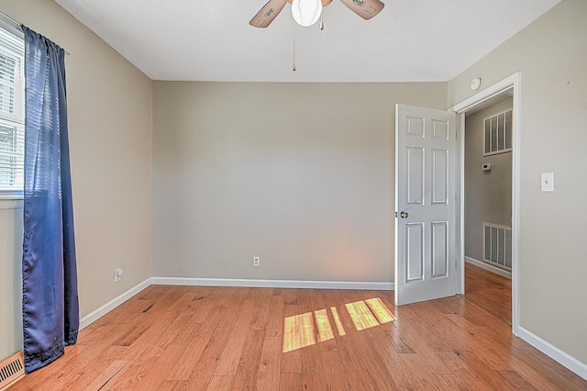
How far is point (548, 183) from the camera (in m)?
2.027
